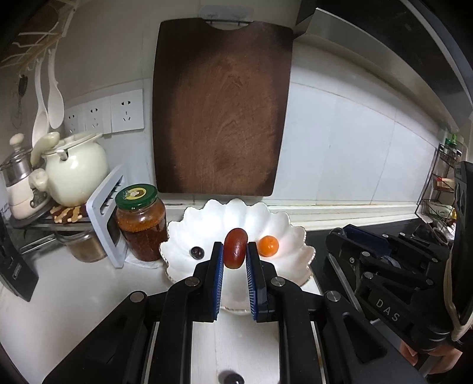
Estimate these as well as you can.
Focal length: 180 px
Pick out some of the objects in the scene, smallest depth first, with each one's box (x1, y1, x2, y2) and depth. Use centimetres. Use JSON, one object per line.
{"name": "metal spice rack", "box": [19, 165, 132, 268], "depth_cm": 25.3}
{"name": "glass jar", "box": [115, 184, 168, 262], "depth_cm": 28.6}
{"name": "white power outlet", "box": [82, 97, 111, 134], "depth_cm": 29.6}
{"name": "white power outlet", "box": [110, 89, 144, 132], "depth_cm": 30.7}
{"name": "brown wooden cutting board", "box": [153, 19, 293, 196], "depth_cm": 30.7}
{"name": "dark blueberry", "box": [190, 246, 205, 260], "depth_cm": 34.3}
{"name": "orange cherry tomato", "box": [257, 235, 279, 257], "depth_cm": 36.2}
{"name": "white scalloped bowl", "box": [160, 198, 315, 314], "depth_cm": 40.6}

